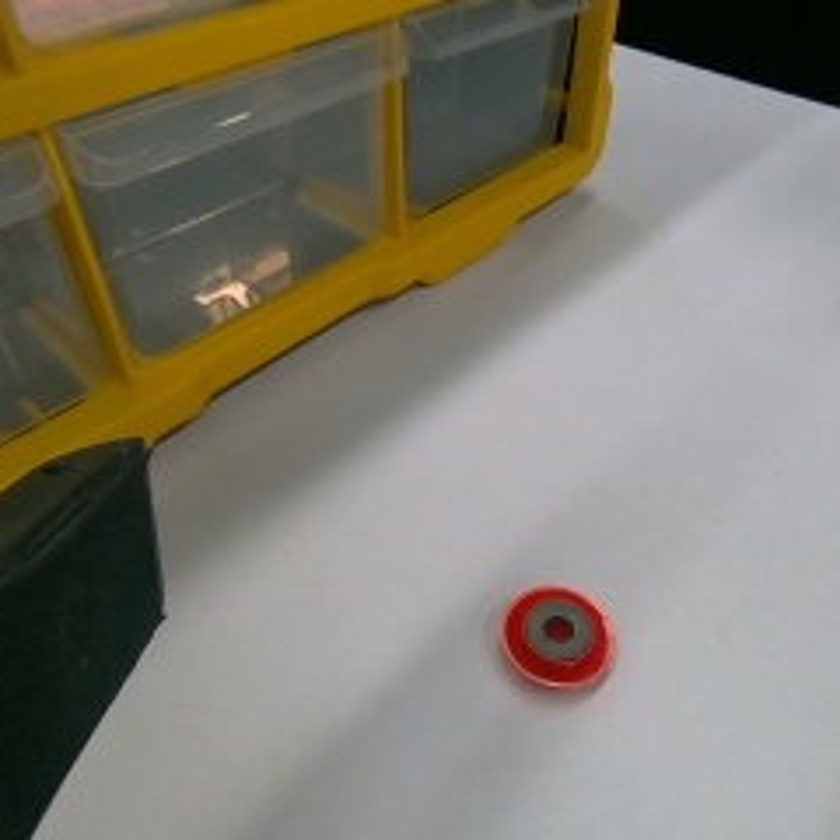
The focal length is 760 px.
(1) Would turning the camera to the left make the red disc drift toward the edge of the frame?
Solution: yes
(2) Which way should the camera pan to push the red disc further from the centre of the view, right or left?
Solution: left
